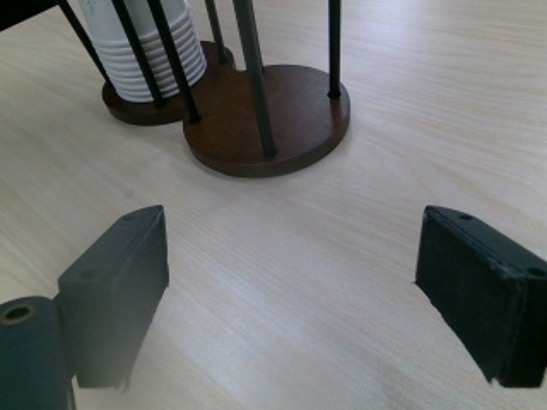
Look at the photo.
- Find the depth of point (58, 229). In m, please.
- 0.21m
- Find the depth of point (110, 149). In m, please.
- 0.25m
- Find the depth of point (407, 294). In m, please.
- 0.15m
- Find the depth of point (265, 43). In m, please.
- 0.32m
